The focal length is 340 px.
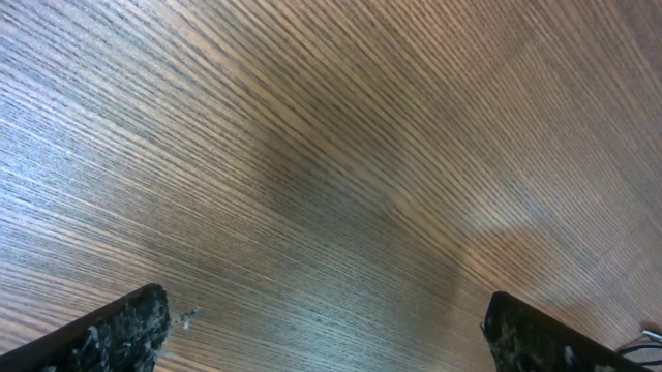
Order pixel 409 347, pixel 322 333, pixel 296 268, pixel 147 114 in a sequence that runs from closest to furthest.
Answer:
pixel 147 114, pixel 296 268, pixel 322 333, pixel 409 347

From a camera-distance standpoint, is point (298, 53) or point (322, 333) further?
point (322, 333)

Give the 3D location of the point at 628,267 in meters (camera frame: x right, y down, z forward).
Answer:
(0.208, 0.056, 0.233)

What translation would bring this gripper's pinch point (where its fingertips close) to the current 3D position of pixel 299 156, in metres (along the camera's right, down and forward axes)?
(-0.012, -0.046, 0.043)

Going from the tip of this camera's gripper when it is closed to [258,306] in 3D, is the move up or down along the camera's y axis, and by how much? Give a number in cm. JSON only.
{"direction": "down", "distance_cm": 2.5}

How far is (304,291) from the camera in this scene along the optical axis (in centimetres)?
16.8

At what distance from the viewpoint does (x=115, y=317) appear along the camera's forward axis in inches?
2.86

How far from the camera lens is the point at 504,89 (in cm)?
14.9

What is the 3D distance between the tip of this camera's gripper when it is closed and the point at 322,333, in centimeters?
10.0

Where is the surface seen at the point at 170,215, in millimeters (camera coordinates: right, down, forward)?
(-65, 11, 135)

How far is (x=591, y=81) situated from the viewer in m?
0.16

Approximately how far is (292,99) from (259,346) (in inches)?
5.08

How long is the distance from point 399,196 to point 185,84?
4.01 inches

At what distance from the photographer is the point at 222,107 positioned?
123mm

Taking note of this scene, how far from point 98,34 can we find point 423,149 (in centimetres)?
12.8

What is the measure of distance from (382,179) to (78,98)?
4.65 inches

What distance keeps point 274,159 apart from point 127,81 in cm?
5.7

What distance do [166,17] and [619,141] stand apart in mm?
224

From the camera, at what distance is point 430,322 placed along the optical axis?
20.3 centimetres

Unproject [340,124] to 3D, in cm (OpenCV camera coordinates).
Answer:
(0.4, -2.5, 13.7)

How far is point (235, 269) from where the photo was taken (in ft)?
0.50

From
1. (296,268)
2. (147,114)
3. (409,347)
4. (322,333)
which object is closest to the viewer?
(147,114)

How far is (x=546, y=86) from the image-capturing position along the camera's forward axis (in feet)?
0.51

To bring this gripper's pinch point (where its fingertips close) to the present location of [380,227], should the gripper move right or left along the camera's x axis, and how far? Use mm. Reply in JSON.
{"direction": "right", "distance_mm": 24}

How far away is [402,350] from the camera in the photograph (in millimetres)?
207

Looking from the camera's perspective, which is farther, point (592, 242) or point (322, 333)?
point (592, 242)

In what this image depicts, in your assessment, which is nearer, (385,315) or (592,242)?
(385,315)
